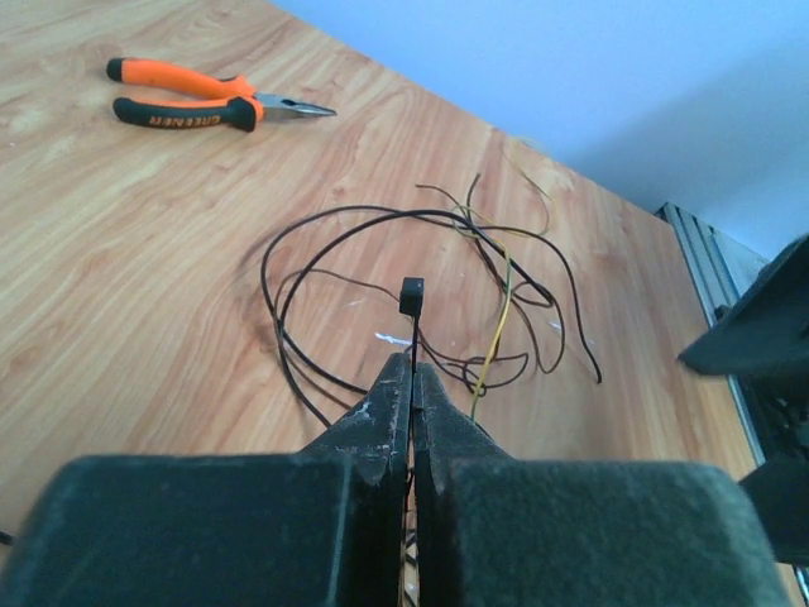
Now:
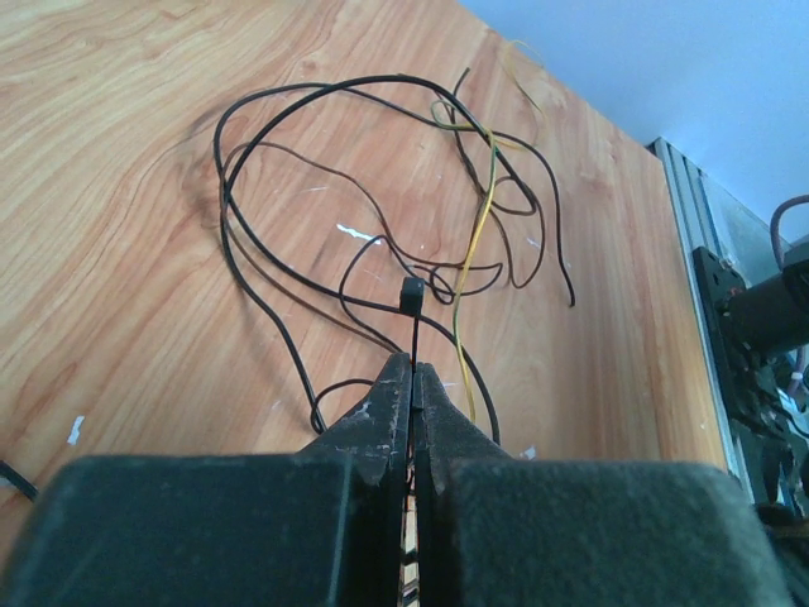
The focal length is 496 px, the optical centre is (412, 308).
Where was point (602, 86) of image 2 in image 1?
[605, 163]
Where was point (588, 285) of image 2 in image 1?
[613, 359]
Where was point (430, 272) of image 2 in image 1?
[462, 368]
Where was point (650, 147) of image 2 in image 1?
[659, 213]
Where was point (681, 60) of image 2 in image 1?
[676, 133]
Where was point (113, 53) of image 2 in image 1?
[180, 209]
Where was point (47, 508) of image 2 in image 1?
on the gripper
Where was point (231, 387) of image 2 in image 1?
hidden
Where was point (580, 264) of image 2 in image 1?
[603, 340]
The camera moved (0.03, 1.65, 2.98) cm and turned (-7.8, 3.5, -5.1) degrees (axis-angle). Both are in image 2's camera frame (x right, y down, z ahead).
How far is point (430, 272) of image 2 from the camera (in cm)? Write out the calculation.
Match in image 1: (462, 368)
Lens distortion: small
Corrected for the turn = (462, 368) rotated by (7.8, -3.5, 5.1) degrees = (429, 303)
Parallax in y = 303 - 272 = 31 px
Pixels from centre = 303 - 308 = -5 px
Depth = (focal length * move down - pixels from centre * move ahead) / parallax = (496 * 1.65 - (-5) * 2.98) / 31 = (818.4 - (-14.9)) / 31 = 833.3 / 31 = 26.9 cm
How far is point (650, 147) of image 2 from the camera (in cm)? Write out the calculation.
Match in image 1: (659, 213)
Lens distortion: small
Corrected for the turn = (659, 213) rotated by (7.8, -3.5, 5.1) degrees = (640, 166)
Parallax in y = 166 - 147 = 19 px
Pixels from centre = 166 - 308 = -142 px
Depth = (focal length * move down - pixels from centre * move ahead) / parallax = (496 * 1.65 - (-142) * 2.98) / 19 = (818.4 - (-423.16)) / 19 = 1241.56 / 19 = 65.3 cm
